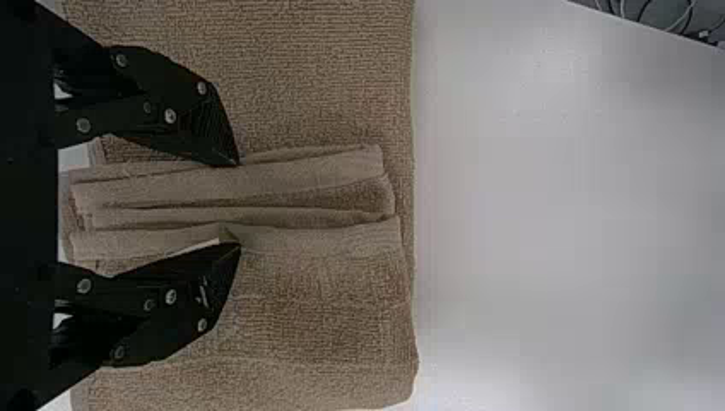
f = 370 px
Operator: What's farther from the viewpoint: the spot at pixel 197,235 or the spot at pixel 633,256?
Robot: The spot at pixel 633,256
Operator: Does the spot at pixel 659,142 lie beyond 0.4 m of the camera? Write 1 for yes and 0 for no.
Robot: 0
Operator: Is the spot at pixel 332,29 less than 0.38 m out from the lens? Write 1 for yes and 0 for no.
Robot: 1
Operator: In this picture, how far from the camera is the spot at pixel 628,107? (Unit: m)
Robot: 0.260 m
